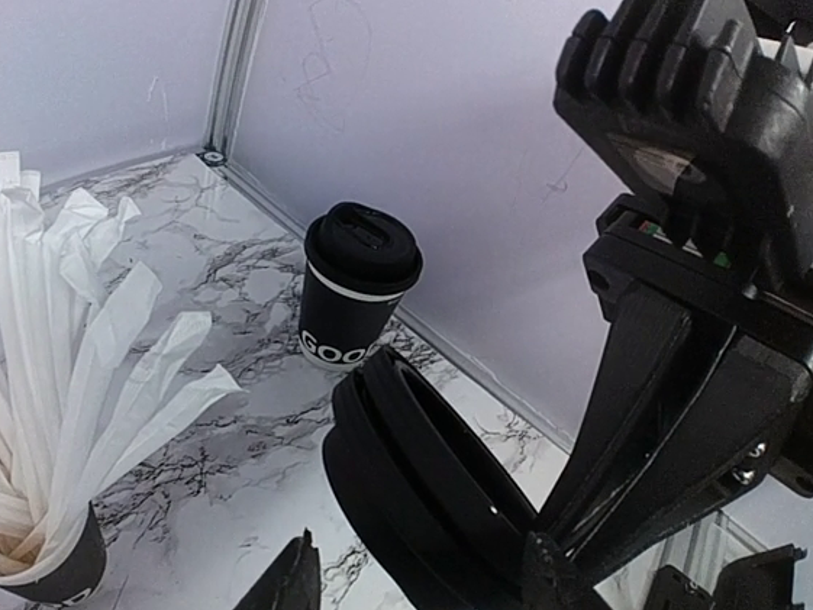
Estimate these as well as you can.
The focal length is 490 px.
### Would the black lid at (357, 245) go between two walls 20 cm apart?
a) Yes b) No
a) Yes

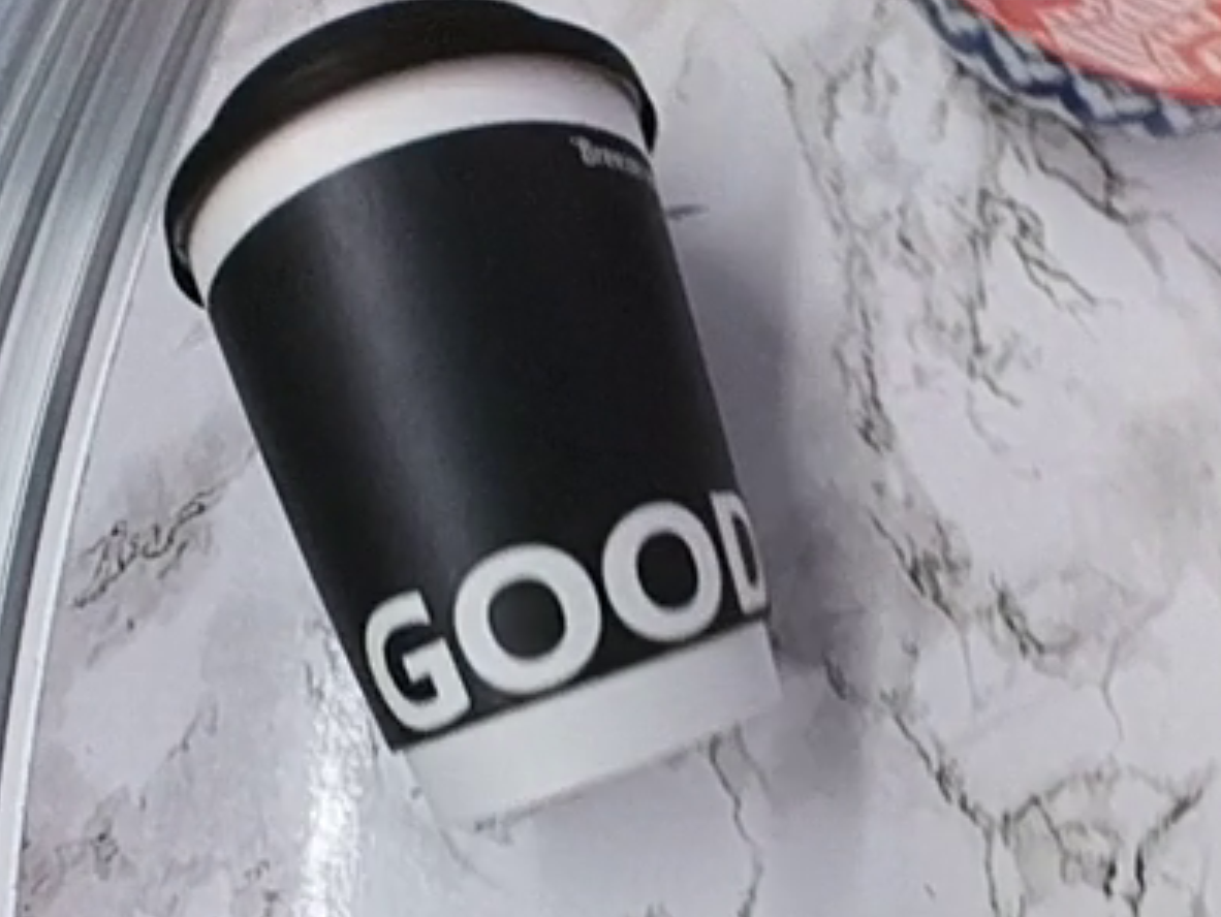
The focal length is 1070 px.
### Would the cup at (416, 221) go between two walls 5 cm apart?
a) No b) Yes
a) No

